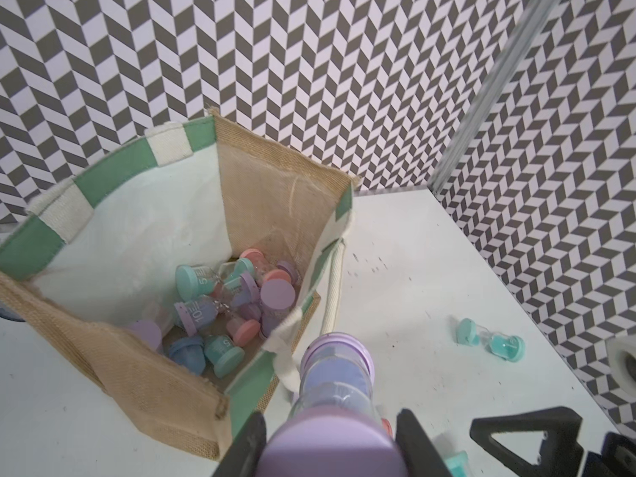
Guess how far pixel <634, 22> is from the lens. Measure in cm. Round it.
46 centimeters
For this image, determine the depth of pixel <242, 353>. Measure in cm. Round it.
38 centimeters
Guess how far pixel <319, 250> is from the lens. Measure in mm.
287 millimeters
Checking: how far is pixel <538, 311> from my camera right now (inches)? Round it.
26 inches
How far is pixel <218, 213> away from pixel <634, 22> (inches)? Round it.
27 inches
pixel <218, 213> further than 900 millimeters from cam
No
